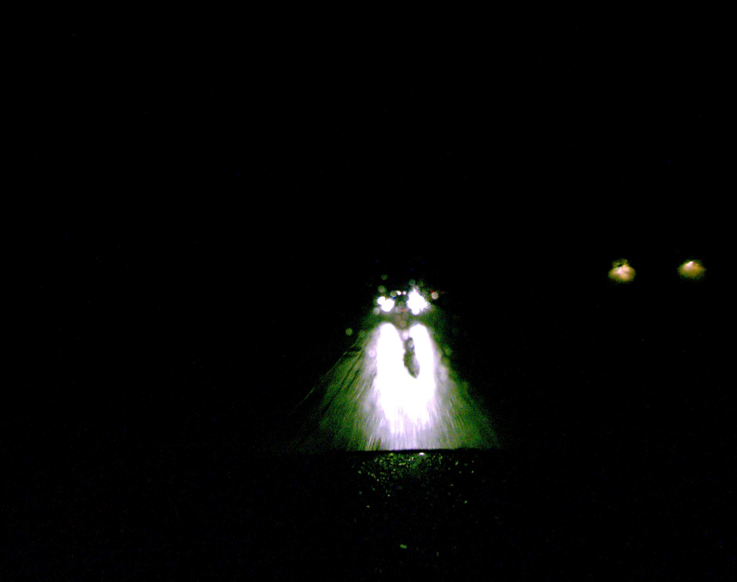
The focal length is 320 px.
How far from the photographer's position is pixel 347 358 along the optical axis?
26.1 ft

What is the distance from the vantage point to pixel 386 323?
51.0 ft

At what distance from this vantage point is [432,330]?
12276 millimetres

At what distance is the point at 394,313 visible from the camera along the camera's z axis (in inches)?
619

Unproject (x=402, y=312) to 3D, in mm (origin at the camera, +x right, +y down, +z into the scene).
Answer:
(1692, 1060, 15578)

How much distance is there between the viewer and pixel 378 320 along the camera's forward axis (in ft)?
54.6

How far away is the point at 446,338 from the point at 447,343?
833 millimetres

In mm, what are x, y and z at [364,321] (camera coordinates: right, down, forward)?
(-196, 1603, 16797)

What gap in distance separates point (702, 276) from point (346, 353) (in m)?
89.5

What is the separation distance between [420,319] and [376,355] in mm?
8955

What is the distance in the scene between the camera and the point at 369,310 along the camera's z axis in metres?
25.2

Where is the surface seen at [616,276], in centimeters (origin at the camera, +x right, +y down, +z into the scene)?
(5364, -326, 6345)

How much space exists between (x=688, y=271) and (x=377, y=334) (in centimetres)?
8480

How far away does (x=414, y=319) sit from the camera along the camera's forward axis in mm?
16757

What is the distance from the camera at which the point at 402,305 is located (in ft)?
55.3

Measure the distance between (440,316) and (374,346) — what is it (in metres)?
9.44

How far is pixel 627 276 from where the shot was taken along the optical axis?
63230 millimetres

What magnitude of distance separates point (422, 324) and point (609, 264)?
231ft
